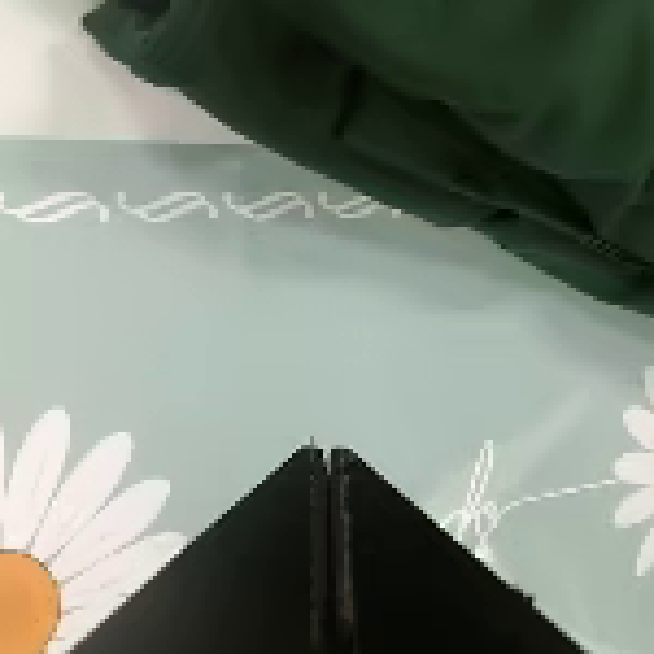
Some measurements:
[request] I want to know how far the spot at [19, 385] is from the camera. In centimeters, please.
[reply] 28.8
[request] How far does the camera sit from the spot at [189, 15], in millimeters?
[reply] 284
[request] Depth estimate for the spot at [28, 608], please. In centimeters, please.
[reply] 29.4
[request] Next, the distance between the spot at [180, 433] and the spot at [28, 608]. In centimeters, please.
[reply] 6.5
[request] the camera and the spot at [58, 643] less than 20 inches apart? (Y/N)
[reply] Y
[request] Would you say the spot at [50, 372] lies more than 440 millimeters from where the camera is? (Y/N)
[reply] N
